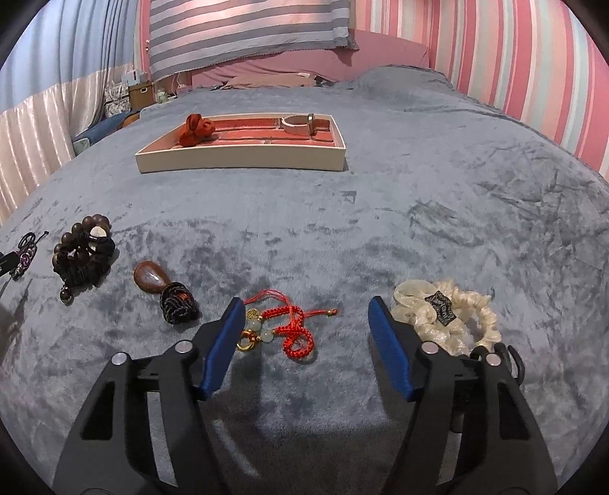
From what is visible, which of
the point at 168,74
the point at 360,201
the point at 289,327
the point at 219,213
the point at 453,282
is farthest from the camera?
the point at 168,74

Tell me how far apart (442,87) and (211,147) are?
5.063ft

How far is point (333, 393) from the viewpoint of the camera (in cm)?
11.0

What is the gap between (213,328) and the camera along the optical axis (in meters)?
0.086

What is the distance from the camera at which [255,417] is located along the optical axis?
0.097 meters

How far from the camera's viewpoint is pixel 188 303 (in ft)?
0.452

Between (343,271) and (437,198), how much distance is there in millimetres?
177

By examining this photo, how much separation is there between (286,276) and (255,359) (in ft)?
0.218

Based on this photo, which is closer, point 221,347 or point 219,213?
point 221,347

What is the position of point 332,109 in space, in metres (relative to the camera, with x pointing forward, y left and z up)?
(0.686, -0.091, 0.436)

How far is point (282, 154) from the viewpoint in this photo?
0.298 meters

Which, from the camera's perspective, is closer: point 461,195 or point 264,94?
point 461,195

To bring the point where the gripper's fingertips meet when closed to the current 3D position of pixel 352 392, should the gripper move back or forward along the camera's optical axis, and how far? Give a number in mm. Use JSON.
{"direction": "back", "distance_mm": 19}

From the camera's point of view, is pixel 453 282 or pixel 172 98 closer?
pixel 453 282

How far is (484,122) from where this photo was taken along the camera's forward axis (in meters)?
0.386

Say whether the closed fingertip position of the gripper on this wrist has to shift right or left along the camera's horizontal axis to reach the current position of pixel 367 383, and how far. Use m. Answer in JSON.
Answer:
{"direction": "right", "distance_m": 0.035}

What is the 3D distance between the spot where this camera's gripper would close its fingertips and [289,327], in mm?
19

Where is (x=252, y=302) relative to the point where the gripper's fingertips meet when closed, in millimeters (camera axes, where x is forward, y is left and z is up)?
(26, 37, -4)

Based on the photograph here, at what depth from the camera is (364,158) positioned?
34.7cm

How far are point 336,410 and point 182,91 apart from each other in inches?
90.36

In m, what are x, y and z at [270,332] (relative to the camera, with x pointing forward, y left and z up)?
(0.137, 0.021, -0.056)

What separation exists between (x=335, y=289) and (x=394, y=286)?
0.046 meters

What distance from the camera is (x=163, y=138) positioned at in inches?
14.08

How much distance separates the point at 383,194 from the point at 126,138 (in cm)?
75.7

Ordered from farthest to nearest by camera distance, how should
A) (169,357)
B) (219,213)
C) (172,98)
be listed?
1. (172,98)
2. (219,213)
3. (169,357)

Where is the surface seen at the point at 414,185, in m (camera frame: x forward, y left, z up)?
(0.277, -0.144, 0.074)

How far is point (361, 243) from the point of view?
0.646 feet
